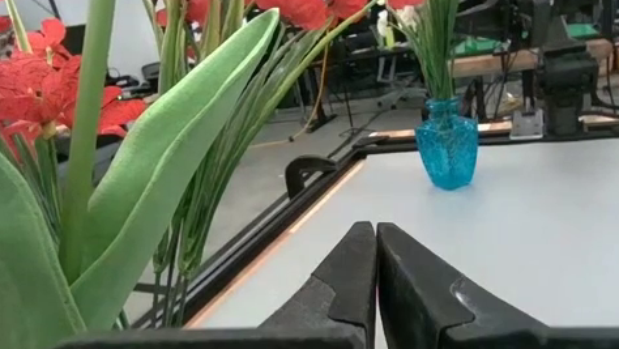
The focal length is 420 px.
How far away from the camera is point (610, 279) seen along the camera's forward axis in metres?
0.35

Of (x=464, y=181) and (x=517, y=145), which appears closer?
(x=464, y=181)

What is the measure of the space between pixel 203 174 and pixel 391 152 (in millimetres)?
648

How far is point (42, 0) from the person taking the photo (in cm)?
386.2

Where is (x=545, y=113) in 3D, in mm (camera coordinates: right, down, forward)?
(391, -102, 674)

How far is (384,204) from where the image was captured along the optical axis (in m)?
0.60

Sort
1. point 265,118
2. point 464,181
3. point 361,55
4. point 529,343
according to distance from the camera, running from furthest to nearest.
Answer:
point 361,55, point 464,181, point 265,118, point 529,343

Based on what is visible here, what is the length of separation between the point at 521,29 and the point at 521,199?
209 millimetres

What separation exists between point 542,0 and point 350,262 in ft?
1.61

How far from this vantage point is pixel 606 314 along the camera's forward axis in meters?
0.31

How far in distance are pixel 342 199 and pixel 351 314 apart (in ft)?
1.92

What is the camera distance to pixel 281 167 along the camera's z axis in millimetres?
3848

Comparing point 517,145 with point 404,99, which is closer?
point 517,145

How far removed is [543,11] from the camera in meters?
0.45

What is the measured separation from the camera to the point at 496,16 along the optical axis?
502mm

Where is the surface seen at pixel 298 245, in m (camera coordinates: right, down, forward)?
(-0.013, 0.089, 0.539)

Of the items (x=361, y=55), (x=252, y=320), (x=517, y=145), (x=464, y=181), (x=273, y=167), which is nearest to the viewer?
(x=252, y=320)

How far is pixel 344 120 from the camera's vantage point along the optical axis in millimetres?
4843

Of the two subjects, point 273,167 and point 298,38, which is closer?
point 298,38

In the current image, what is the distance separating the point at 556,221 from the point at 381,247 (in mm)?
446

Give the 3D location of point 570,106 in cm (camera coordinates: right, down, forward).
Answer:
(41.3, -10.8, 64.2)

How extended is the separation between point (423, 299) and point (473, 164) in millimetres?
575

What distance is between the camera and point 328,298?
67 mm
